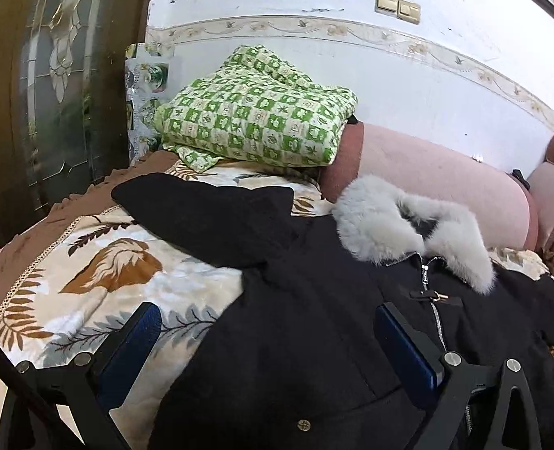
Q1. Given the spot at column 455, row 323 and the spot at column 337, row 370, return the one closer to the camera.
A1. the spot at column 337, row 370

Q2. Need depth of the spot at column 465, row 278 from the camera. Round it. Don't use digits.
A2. thirty-five centimetres

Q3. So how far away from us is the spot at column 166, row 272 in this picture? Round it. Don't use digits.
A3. thirty centimetres

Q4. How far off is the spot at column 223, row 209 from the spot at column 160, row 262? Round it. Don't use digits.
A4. thirteen centimetres

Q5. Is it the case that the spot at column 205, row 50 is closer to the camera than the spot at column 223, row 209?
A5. no

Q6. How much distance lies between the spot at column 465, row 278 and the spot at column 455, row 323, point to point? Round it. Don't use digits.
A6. twelve centimetres

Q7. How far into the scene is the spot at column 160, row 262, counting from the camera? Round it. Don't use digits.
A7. thirty-two centimetres

